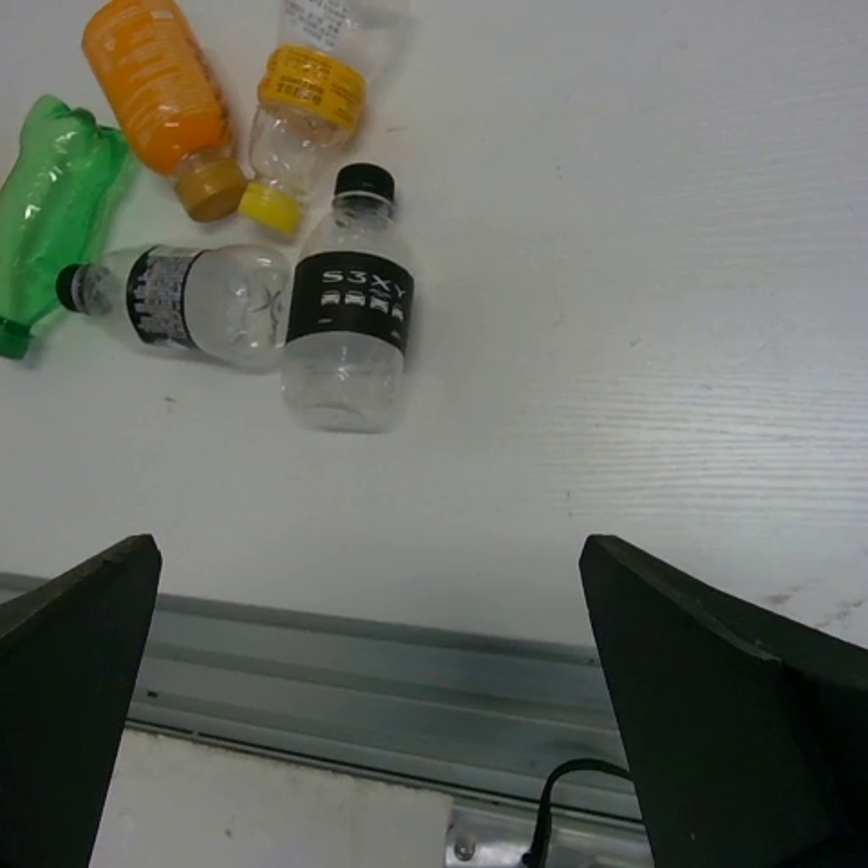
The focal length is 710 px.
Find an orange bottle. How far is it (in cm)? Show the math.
Pixel: (140, 44)
Edge pixels: (122, 131), (216, 84)
Span in pixels = √((216 - 122)² + (131 - 84)²) = 105 px
Real span ≈ 5.9 cm
Distance from the camera = focal length · real span / span in pixels = 710 · 5.9 / 105 = 39.9 cm
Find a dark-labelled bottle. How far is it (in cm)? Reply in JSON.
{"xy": [349, 324], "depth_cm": 33.2}
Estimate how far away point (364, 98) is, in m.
0.393
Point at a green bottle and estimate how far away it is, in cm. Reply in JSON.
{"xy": [60, 198], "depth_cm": 43.2}
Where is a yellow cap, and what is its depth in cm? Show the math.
Pixel: (264, 203)
Edge pixels: (244, 194), (299, 221)
Span in pixels = √((299 - 244)² + (221 - 194)²) = 61 px
Real span ≈ 3.3 cm
Distance from the camera = focal length · real span / span in pixels = 710 · 3.3 / 61 = 38.4 cm
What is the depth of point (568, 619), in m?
0.341
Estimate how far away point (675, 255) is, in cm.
33.7
